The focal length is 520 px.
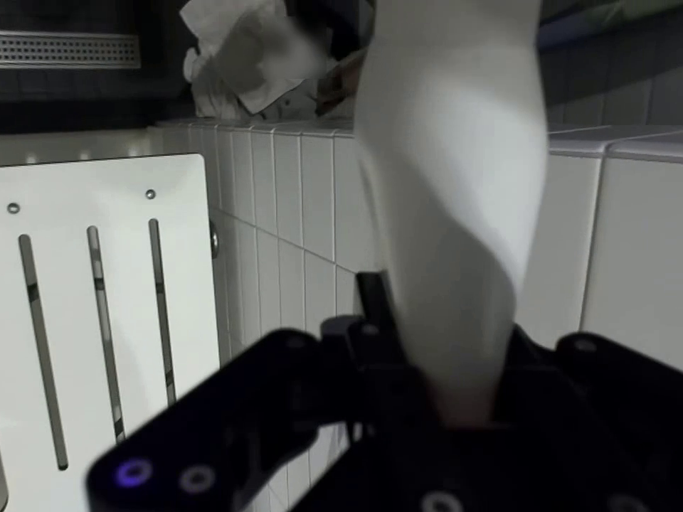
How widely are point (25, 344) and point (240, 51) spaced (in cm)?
83.5

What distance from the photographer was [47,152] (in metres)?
1.094

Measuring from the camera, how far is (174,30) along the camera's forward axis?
1.191 metres

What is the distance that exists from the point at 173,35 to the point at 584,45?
86.3 centimetres

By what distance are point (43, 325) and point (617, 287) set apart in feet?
2.399

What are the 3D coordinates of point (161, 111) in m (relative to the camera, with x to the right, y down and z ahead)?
(-0.425, -0.341, 1.207)

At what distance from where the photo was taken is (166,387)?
85.3cm

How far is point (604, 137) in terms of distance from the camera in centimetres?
34.0

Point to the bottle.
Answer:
(454, 143)

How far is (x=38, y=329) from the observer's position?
73.6 centimetres

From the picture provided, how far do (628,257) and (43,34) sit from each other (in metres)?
1.171

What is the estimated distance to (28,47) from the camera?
1.039m

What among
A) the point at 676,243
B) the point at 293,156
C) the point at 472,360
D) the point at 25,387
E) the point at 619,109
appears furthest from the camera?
the point at 619,109

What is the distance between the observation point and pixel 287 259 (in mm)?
695

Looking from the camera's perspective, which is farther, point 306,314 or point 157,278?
point 157,278

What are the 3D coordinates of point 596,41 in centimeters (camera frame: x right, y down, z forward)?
(40.3, -34.1, 85.3)

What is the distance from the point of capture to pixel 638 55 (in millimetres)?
800

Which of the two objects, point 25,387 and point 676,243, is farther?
point 25,387
